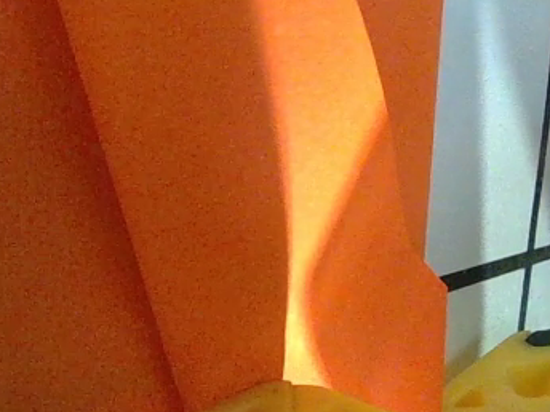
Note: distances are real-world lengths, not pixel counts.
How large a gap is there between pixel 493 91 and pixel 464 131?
0.013 metres

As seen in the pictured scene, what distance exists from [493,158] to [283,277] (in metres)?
0.069

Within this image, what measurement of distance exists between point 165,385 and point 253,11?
0.048 m

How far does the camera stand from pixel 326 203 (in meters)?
0.090

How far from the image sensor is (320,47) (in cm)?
8.7

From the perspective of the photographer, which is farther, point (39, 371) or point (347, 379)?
point (347, 379)

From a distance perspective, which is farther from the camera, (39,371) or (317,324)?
(317,324)

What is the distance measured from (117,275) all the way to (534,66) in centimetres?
10.9

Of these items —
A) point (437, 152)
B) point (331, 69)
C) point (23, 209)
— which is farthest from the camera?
point (437, 152)

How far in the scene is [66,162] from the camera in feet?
0.220

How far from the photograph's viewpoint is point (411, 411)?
0.115 metres

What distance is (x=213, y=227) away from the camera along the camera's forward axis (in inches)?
3.04

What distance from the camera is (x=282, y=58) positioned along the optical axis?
8.2 cm

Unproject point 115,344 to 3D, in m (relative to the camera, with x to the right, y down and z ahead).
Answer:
(-0.019, 0.016, 0.075)

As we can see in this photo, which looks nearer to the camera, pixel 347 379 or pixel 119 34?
pixel 119 34

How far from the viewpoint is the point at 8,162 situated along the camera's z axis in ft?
0.205

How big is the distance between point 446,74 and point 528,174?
0.045 metres

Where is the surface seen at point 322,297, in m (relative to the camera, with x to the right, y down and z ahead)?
(0.007, 0.013, 0.092)

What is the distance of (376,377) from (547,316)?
8.4 cm

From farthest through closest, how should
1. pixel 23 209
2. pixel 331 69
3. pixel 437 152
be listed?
pixel 437 152
pixel 331 69
pixel 23 209

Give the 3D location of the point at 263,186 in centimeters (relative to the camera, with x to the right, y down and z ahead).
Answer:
(-0.1, -0.3, 8.0)

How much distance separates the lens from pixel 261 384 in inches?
3.41

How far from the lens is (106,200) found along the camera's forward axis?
0.071 m
